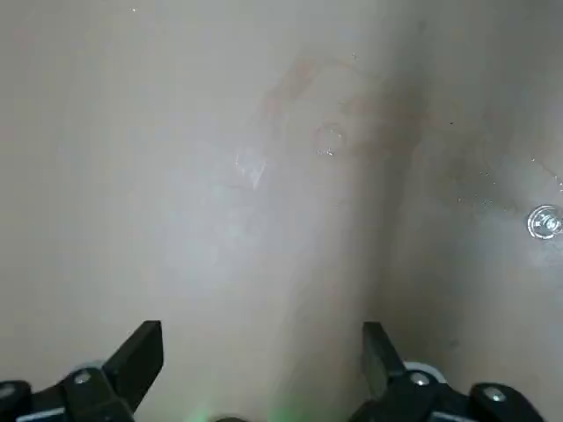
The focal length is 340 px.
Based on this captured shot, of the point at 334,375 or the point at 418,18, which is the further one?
the point at 334,375

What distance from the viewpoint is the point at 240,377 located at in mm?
677

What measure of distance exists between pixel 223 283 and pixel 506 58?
0.598 meters

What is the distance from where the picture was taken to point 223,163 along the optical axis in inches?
23.15

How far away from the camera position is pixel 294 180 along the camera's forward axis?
58.7 cm

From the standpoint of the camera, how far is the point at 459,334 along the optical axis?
629 millimetres

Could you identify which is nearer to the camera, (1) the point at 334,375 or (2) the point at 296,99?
(2) the point at 296,99

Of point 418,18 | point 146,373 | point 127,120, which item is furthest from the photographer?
point 127,120

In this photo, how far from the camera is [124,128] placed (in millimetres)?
585

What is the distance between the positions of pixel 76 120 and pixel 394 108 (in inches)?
21.23

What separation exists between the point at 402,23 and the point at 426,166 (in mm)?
227

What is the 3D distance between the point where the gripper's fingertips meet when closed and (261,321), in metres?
0.515

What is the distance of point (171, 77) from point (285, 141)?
0.216 metres

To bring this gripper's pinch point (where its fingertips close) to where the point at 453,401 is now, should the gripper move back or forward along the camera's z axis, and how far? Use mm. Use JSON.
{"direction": "back", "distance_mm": 61}

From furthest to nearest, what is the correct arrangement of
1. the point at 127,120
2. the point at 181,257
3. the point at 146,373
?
1. the point at 181,257
2. the point at 127,120
3. the point at 146,373

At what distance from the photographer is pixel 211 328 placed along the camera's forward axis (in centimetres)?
65.8

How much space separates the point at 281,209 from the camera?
59.9 centimetres

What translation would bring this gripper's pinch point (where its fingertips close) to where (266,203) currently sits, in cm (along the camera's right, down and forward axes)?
(-2.0, -7.2, 44.2)

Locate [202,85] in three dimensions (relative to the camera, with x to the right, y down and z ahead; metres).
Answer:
(-0.133, -0.215, 0.562)

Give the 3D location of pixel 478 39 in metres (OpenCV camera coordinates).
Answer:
(0.300, -0.273, 0.521)

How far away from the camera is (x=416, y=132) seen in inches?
21.93

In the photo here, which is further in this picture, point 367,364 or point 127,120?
point 127,120

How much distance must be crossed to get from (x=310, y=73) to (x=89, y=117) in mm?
385

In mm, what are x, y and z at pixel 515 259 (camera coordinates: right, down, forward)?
(408, 77, 593)

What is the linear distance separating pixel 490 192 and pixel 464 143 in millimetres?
96

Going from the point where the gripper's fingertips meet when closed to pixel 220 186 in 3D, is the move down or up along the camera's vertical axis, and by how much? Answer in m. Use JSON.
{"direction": "up", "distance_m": 0.101}

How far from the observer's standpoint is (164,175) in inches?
23.59
